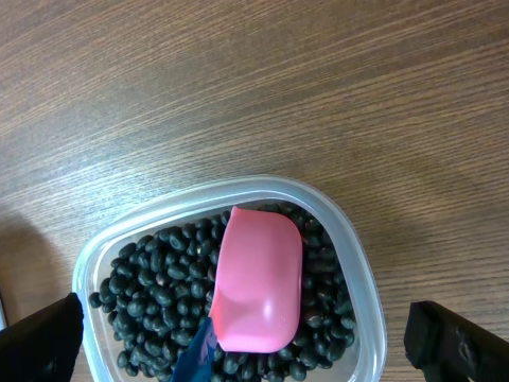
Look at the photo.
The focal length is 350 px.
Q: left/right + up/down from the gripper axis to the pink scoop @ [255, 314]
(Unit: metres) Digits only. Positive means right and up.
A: 0.002, -0.045
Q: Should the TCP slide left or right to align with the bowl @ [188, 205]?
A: left
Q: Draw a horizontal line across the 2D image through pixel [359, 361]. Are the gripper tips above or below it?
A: Above
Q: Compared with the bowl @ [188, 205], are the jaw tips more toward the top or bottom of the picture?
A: Bottom
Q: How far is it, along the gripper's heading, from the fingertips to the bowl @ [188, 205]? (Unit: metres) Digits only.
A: 0.080
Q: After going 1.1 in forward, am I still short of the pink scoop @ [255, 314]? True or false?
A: True
